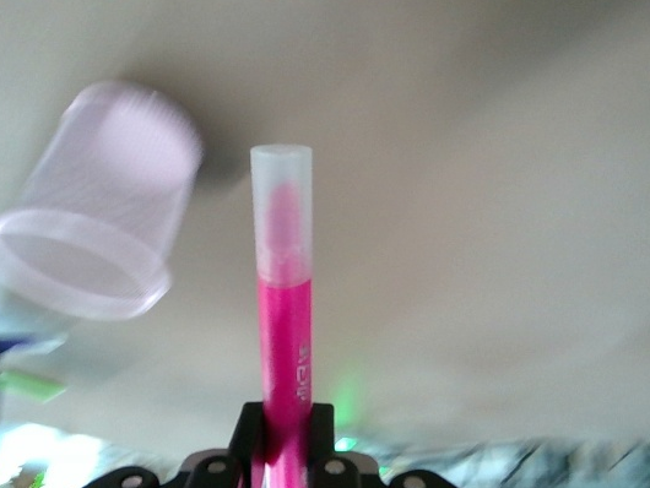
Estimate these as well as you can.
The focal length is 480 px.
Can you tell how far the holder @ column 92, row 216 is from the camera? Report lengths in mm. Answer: 210 mm
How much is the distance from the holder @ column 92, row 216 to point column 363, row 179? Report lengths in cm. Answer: 16 cm
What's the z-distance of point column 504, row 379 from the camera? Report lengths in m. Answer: 0.54 m
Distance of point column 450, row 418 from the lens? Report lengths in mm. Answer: 676 mm
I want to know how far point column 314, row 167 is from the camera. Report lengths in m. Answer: 0.30 m
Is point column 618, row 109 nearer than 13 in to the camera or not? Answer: yes
